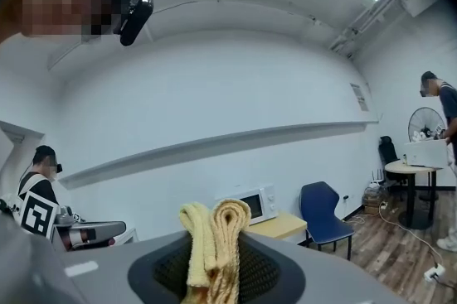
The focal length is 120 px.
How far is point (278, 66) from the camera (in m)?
1.236
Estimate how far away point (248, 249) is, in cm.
8.0
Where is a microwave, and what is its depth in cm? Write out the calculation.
Pixel: (259, 199)
Opposite edges: (246, 190), (253, 223)
Apparent size = sqrt((253 - 246)^2 + (223 - 190)^2) = 34 px
Physical size ≈ 24.5 cm
Distance = focal length * physical size / apparent size = 120 * 24.5 / 34 = 86.5 cm
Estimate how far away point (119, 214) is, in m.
1.175
